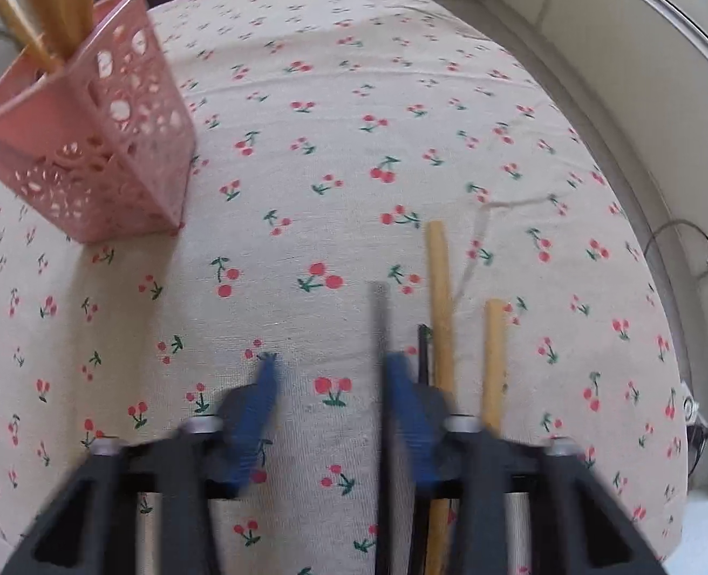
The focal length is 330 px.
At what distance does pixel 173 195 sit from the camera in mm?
135

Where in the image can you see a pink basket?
[109,146]

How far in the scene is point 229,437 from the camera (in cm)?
6.9

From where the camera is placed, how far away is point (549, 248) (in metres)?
0.148

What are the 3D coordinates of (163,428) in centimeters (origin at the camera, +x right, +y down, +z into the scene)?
(-7.7, 5.8, 11.1)

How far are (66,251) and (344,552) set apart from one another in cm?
20.5

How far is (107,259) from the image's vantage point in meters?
0.135

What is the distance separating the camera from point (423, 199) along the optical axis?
6.00 inches

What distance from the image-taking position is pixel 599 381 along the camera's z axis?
0.408 feet

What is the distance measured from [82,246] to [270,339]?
4.88 inches

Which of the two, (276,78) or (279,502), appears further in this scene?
(276,78)

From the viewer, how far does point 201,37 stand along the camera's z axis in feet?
0.652

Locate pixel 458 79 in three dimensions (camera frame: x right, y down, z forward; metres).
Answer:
(0.076, -0.145, 0.193)

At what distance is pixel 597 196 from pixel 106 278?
28.4cm

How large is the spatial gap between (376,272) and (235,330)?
0.205 ft

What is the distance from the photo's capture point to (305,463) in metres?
0.111

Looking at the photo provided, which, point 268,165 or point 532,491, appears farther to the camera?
point 268,165

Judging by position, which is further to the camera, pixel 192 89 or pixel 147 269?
pixel 192 89
